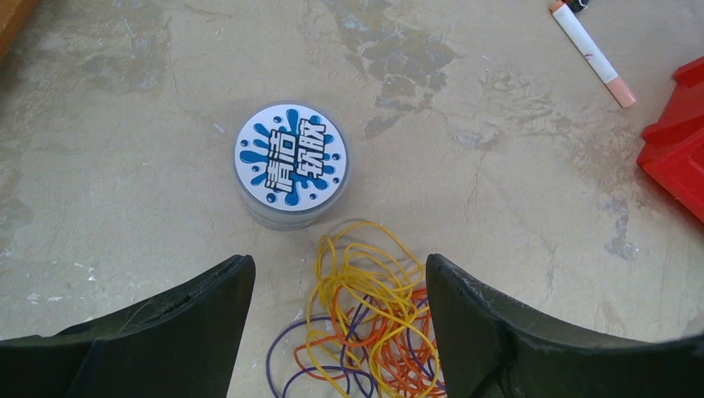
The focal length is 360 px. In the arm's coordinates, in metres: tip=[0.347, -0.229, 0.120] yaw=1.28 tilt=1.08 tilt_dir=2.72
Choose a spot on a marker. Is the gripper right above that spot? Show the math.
Marker: at (563, 16)
Going straight down, the gripper lands at: (308, 271)
Gap right in the picture ~ 0.232 m
Gap up in the picture ~ 0.242 m
Picture right, in the arm's axes = (cos(yaw), sin(yaw)) = (cos(1.28), sin(1.28)) = (0.287, 0.958)
Picture up, in the arm's axes = (-sin(yaw), cos(yaw)) = (-0.958, 0.287)
Move = gap right * picture right + gap up * picture up = 0.232 * (0.287, 0.958) + 0.242 * (-0.958, 0.287) = (-0.165, 0.292) m
Target = tip + move = (0.347, -0.229) + (-0.165, 0.292) = (0.182, 0.063) m
Distance to move = sqrt((-0.165)**2 + 0.292**2) = 0.335 m
Lined up (within 0.02 m)? 0.335 >= 0.02, so no
